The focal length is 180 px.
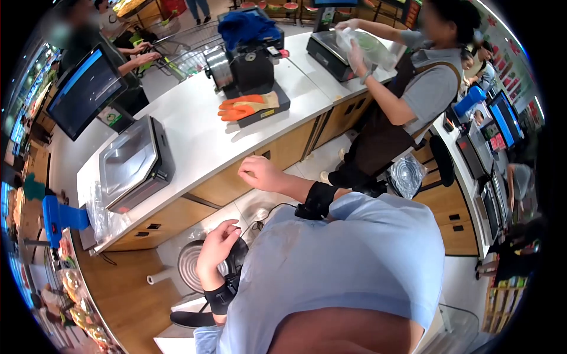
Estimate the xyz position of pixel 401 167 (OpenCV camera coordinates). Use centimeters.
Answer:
(85.5, -3.8, 99.0)

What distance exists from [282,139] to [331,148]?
33.49 inches

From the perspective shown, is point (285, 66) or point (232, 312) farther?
point (285, 66)

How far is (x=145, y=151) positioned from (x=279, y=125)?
0.573 metres

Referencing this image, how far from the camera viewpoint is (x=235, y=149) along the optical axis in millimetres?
728

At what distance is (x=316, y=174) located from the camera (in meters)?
1.552

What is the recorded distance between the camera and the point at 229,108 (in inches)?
27.46

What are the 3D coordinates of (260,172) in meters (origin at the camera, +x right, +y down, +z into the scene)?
(-0.030, -0.002, 0.442)

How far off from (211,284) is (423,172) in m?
1.352

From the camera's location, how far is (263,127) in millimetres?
770

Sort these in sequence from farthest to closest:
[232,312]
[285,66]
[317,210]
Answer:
[285,66] → [317,210] → [232,312]

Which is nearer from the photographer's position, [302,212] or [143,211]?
[302,212]

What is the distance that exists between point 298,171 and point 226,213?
702 mm

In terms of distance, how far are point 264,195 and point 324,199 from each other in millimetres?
1166

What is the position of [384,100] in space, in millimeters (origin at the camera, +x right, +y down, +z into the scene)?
(362, -237, 475)

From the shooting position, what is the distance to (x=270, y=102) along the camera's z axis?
0.705 meters

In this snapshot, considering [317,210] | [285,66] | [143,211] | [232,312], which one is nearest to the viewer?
[232,312]

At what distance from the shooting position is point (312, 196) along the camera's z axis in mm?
421

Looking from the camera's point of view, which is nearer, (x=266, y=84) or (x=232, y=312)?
(x=232, y=312)

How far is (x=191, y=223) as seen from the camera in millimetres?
1368

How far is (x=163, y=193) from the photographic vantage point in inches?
27.59

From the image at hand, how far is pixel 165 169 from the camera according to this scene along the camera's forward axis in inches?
25.57

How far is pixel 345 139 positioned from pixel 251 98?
1183 millimetres
